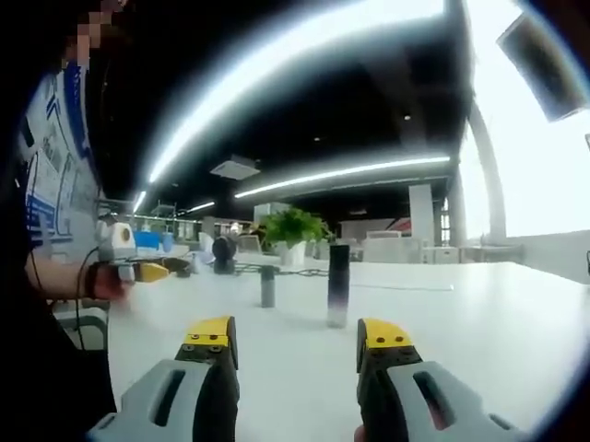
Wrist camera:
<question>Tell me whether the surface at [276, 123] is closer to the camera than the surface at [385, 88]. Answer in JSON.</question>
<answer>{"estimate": false}</answer>
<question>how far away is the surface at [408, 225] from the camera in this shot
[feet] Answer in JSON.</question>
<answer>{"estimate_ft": 15.8}</answer>
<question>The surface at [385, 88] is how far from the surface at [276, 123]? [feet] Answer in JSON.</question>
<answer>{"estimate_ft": 5.5}</answer>
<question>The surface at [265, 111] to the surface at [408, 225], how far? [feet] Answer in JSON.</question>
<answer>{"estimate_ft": 14.7}</answer>
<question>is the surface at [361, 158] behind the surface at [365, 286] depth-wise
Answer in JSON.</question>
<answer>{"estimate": true}</answer>
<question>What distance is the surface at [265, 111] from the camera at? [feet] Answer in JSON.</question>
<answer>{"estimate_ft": 7.8}</answer>
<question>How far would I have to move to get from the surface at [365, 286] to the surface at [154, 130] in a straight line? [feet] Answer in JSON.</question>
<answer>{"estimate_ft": 11.8}</answer>
